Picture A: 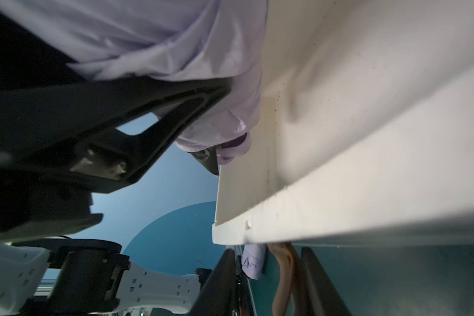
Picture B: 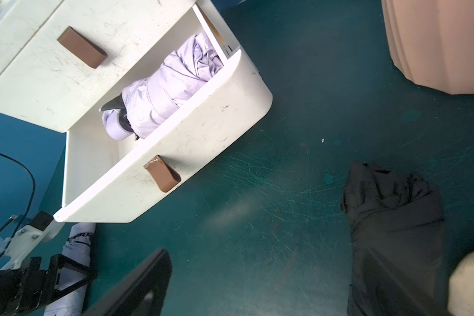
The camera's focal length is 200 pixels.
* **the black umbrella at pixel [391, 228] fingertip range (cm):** 13.9
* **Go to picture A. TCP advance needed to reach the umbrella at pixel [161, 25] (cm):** 0.7
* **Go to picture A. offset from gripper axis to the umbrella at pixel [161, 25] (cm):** 3.1 to the left, 9.2 up
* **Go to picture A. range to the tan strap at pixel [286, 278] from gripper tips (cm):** 1.6
